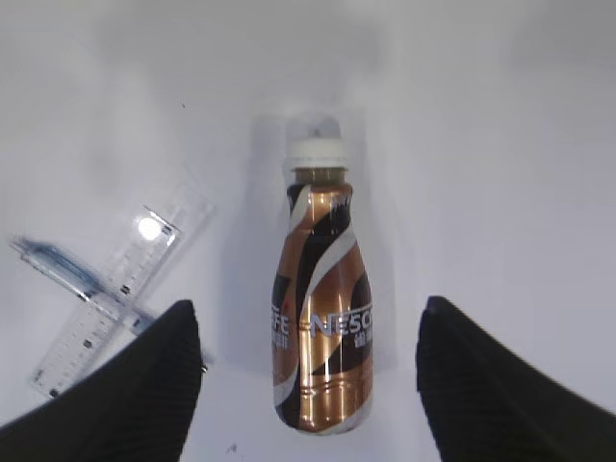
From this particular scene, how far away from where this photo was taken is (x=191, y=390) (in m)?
0.111

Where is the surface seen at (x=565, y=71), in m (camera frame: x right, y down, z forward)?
(0.148, -0.082, 0.276)

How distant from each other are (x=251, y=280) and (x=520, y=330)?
0.567ft

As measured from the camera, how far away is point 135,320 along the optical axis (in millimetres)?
304

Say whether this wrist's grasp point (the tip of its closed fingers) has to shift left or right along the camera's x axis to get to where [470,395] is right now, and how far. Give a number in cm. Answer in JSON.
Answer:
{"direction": "right", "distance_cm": 3.0}

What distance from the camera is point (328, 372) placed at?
247mm

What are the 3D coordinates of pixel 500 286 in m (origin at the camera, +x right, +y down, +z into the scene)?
(0.119, 0.046, 0.296)

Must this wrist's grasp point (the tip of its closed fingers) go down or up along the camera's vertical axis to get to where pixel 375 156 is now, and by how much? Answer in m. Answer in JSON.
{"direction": "up", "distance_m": 0.060}

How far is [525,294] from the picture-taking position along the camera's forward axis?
0.972 ft

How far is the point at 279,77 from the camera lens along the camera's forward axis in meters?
0.285

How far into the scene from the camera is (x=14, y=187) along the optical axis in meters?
0.302

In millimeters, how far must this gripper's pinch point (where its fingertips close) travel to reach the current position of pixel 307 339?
132

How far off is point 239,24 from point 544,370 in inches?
11.28

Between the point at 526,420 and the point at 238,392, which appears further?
the point at 238,392

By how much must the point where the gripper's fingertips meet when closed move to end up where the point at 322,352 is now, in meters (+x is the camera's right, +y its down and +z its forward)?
(0.008, 0.047, 0.125)

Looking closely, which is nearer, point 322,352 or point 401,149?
point 322,352

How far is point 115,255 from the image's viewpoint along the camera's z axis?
305mm

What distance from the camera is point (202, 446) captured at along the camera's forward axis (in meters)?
0.323

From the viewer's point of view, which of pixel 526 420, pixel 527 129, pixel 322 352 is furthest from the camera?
pixel 527 129

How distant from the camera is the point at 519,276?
29.5cm

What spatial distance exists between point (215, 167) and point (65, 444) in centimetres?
24.0

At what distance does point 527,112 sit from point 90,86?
0.864 feet

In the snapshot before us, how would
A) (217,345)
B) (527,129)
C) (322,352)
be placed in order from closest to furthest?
(322,352) → (527,129) → (217,345)

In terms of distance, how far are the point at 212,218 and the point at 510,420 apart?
24.8cm

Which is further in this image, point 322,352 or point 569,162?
point 569,162

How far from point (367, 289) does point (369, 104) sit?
110 millimetres

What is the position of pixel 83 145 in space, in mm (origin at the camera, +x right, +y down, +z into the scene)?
(-141, -42, 296)
